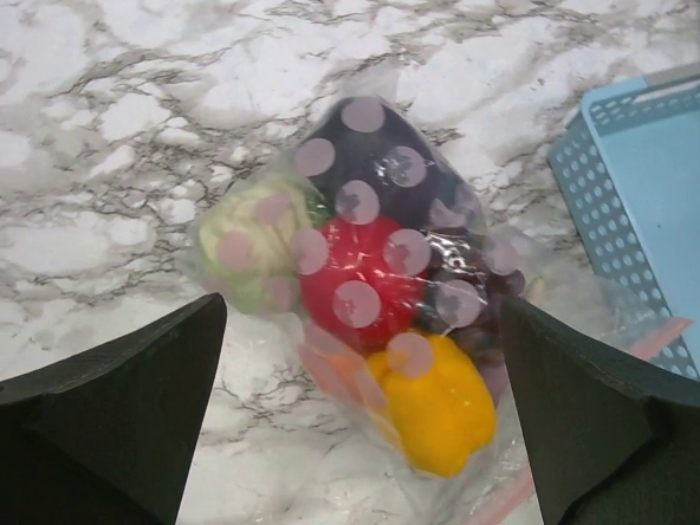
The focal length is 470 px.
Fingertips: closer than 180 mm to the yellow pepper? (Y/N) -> Y
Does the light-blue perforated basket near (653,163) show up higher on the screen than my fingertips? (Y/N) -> Y
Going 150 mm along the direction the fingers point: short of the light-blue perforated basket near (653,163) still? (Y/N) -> Y
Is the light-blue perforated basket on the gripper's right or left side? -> Right
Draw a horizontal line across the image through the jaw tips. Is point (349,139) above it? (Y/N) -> Y
